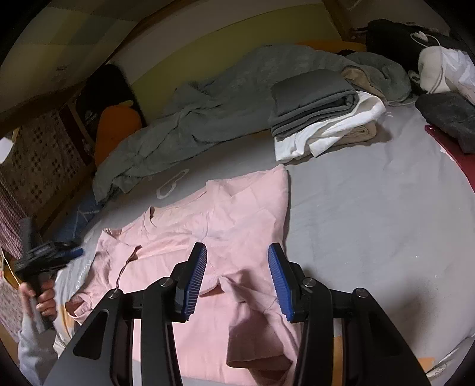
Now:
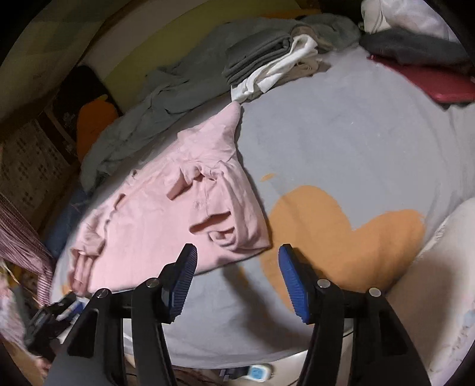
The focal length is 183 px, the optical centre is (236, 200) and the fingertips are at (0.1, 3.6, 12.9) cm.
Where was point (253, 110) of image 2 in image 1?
[303, 184]
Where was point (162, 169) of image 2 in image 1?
[187, 236]
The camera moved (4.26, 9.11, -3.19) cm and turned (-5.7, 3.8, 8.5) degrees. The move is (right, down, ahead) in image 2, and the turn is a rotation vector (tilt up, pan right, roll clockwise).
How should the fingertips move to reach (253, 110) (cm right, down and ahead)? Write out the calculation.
Same point in image 1: (303, 184)
Lens distortion: too large to triangulate
Estimated depth ≈ 27.1 cm
Right of the camera ≈ 2.8 cm
Down from the camera ≈ -14.8 cm
Offset = (right, down, depth) − fingertips = (2.8, -14.8, 27.1) − (0.1, 3.6, 12.9) = (2.7, -18.4, 14.2) cm
Between the fingers? no
